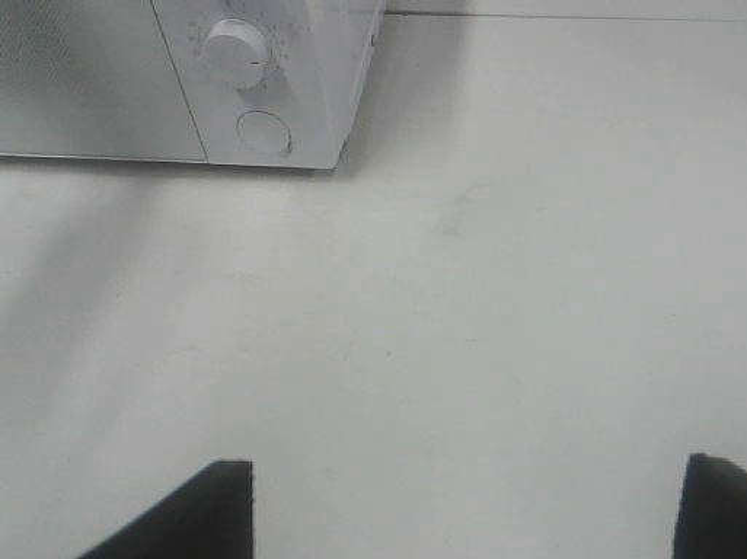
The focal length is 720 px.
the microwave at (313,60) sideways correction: left: 3.4 in
